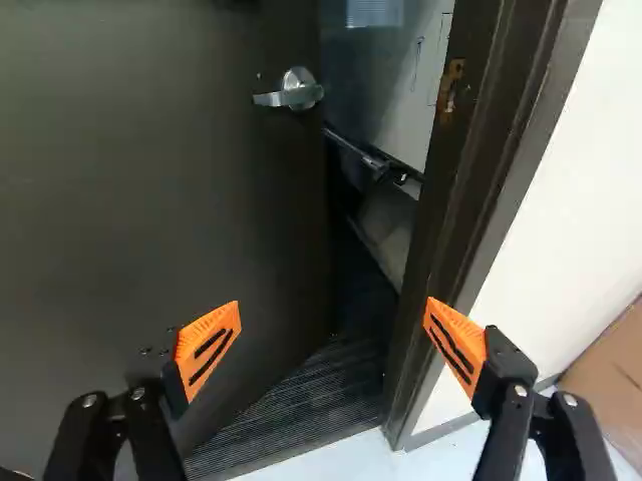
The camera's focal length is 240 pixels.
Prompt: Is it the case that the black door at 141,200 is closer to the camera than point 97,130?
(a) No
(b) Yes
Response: a

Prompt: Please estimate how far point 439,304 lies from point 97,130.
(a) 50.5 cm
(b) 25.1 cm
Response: a

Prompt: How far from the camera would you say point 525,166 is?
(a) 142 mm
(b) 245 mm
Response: b

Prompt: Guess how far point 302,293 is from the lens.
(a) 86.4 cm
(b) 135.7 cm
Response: a

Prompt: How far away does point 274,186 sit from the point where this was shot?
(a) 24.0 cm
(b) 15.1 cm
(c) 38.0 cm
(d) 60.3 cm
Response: d

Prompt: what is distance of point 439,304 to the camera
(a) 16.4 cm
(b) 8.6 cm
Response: a

